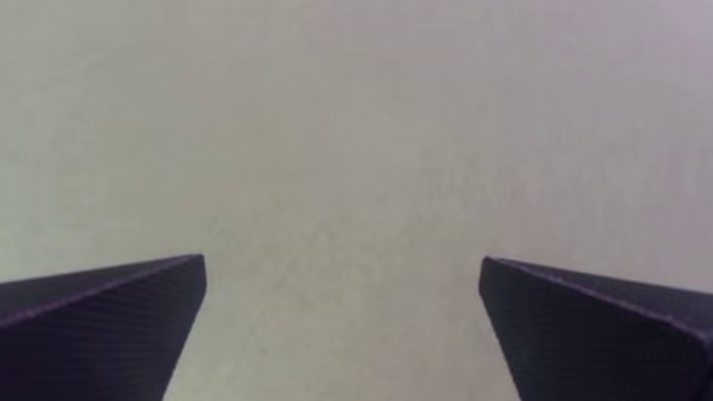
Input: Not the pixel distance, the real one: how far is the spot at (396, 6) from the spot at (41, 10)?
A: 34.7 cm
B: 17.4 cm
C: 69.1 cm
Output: B: 17.4 cm
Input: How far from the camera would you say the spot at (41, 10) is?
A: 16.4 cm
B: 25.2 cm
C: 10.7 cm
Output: A: 16.4 cm
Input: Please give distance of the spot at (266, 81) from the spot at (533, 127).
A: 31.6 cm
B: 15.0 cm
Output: B: 15.0 cm
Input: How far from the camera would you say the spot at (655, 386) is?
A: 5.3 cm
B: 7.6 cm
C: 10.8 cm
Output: A: 5.3 cm
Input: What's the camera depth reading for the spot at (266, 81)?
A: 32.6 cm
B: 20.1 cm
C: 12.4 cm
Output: B: 20.1 cm
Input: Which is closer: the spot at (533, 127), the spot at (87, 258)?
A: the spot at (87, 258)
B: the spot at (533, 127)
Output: A: the spot at (87, 258)
